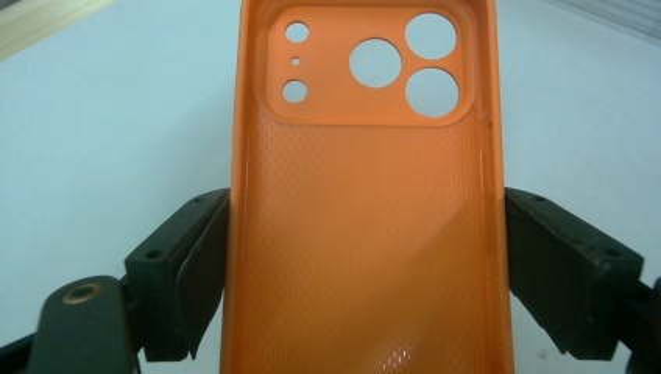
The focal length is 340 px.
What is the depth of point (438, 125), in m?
0.092
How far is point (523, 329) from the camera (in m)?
0.137
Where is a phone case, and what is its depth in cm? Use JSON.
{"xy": [368, 292], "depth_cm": 8.8}
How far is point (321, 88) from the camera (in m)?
0.096
